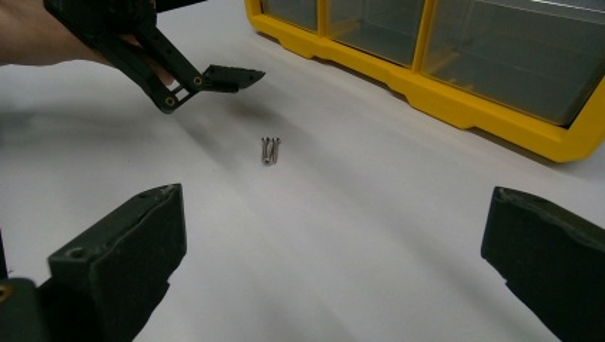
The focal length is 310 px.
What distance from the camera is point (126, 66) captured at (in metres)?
0.186

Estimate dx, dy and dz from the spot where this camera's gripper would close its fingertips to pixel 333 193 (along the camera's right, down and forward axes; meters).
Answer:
(0.012, 0.009, 0.098)

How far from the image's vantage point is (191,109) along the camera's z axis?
302 mm

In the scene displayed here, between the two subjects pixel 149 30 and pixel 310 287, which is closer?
pixel 310 287

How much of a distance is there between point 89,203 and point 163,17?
0.407m

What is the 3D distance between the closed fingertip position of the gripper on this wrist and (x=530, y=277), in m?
0.063

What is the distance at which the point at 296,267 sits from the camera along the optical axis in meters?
0.174

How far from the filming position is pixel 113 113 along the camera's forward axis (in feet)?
1.008

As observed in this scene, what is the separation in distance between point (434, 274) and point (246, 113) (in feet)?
0.675

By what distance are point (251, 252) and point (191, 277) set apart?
36 millimetres

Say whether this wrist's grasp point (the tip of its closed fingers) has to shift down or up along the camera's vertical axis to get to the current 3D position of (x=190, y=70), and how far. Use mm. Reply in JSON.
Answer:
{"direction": "up", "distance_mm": 72}

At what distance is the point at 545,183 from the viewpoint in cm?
20.1

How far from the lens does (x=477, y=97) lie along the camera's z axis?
0.235 meters

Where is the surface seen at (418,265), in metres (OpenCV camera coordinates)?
(0.063, 0.052, 0.168)

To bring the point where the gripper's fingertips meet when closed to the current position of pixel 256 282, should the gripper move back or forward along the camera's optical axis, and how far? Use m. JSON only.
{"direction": "forward", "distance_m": 0.057}

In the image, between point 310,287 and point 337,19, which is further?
point 337,19

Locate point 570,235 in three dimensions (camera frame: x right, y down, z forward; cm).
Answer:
(6.0, 1.5, 6.9)

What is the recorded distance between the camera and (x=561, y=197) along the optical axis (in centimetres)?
19.2

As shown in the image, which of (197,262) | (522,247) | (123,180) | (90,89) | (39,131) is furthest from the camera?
(90,89)

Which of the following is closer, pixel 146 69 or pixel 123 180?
pixel 146 69

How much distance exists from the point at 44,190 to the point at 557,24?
363 millimetres

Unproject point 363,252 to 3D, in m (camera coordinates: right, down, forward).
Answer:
(0.035, 0.047, 0.177)

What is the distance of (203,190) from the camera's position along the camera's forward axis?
223mm

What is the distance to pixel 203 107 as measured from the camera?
30.2 centimetres

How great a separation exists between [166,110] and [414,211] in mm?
173

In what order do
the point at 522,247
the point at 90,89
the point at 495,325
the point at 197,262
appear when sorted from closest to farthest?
1. the point at 522,247
2. the point at 495,325
3. the point at 197,262
4. the point at 90,89

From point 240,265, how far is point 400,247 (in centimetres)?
9.2
